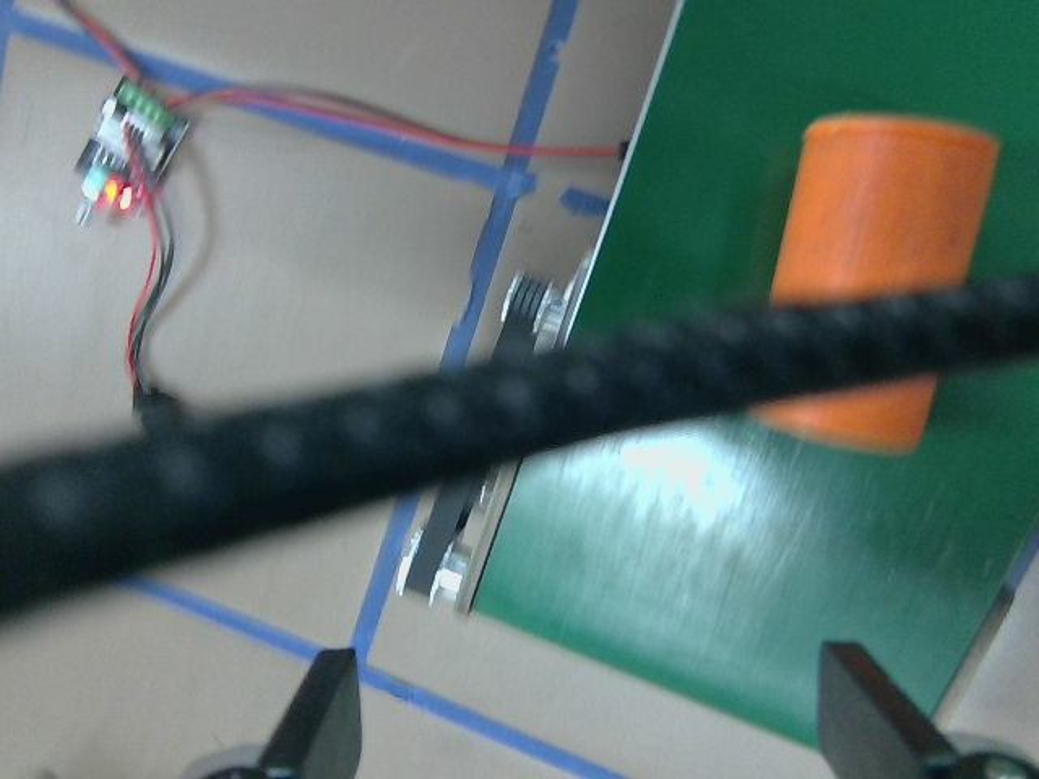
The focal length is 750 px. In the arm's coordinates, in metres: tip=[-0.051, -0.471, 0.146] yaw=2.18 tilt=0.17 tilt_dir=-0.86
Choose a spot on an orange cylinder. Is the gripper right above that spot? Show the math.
Orange cylinder: pixel (888, 198)
Going straight down, the gripper lands at: (610, 531)
Error right in the picture ≈ 0.075 m
Error up in the picture ≈ 0.102 m
Picture right, in the arm's axes = (cos(yaw), sin(yaw)) = (cos(2.18), sin(2.18)) = (-0.572, 0.820)
Picture up, in the arm's axes = (-sin(yaw), cos(yaw)) = (-0.820, -0.572)
Move = error right × picture right + error up × picture up = 0.075 × (-0.572, 0.820) + 0.102 × (-0.820, -0.572) = (-0.127, 0.003) m
Goal = tip + move = (-0.051, -0.471) + (-0.127, 0.003) = (-0.178, -0.468) m
Distance to move = √((-0.127)² + 0.003²) = 0.127 m
Lined up (within 0.02 m)? 0.127 ≥ 0.02, so no
